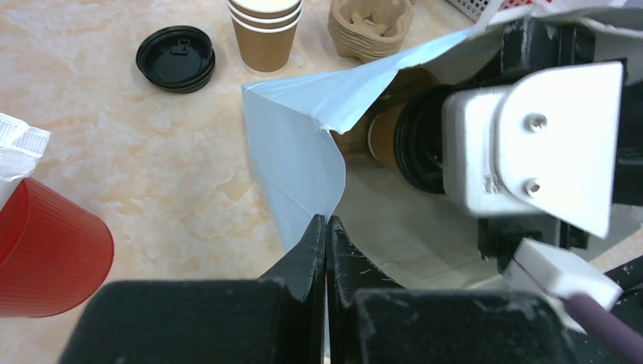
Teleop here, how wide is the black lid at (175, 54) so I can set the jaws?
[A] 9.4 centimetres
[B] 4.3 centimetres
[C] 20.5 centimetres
[A]
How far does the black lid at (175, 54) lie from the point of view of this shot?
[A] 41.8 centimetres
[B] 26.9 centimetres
[A]
